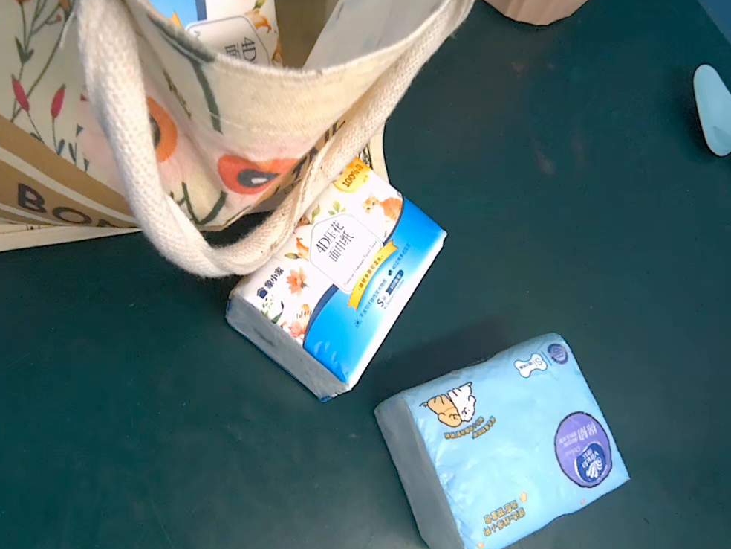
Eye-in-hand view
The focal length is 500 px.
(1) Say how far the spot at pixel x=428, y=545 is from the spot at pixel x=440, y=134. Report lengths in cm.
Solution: ~31.6 cm
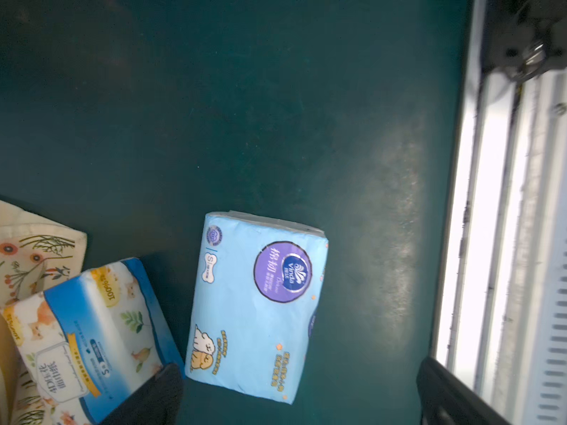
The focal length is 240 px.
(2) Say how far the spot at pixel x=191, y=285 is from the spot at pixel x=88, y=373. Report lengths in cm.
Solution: ~9.9 cm
